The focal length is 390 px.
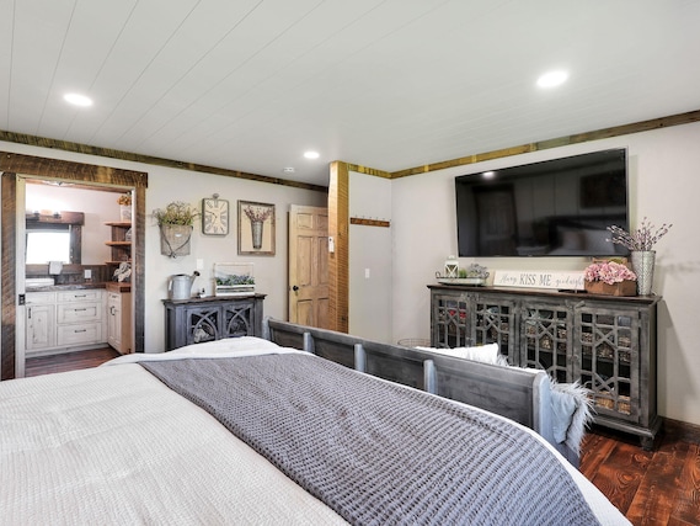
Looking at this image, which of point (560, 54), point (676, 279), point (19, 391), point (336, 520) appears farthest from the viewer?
point (676, 279)

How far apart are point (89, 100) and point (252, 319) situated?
252 centimetres

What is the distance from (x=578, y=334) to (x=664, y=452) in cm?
92

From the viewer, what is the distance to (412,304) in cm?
455

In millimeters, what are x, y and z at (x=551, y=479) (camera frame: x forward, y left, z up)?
(1066, -558, -599)

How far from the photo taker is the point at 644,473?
2389 millimetres

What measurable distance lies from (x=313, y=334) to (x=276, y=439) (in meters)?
1.20

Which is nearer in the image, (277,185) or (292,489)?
(292,489)

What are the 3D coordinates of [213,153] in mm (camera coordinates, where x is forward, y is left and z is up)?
(3853, 1358, 1090)

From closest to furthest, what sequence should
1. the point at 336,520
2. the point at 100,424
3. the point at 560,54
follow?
the point at 336,520 → the point at 100,424 → the point at 560,54

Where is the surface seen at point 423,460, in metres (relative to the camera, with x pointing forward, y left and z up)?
(1.02, -0.20, -0.52)

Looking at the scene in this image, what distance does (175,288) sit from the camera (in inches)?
155

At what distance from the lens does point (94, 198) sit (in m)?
5.84

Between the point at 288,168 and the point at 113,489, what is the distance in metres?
3.84

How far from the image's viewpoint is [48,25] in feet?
5.84

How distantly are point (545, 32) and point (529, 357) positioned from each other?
2.38 meters

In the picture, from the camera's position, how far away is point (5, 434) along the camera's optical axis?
119 centimetres

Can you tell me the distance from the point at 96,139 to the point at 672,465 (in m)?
5.03

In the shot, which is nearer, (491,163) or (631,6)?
(631,6)

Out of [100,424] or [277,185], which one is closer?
[100,424]

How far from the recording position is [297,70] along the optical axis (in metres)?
2.19

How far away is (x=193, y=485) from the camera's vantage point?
92 centimetres

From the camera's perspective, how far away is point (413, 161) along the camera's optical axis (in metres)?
4.24
